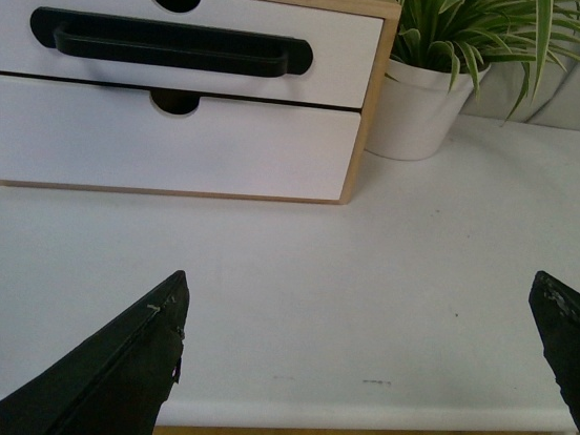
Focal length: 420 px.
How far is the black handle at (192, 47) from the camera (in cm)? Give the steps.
Physical span: about 20.3 cm
Edge pixels: (31, 28), (311, 62)
Apparent span = sqrt((311 - 31)^2 + (62 - 28)^2) = 282 px
Depth = focal length * physical span / apparent span = 420 * 20.3 / 282 = 30.2 cm
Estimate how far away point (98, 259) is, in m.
0.34
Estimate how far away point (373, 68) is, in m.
0.35
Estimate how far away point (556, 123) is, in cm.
72.3
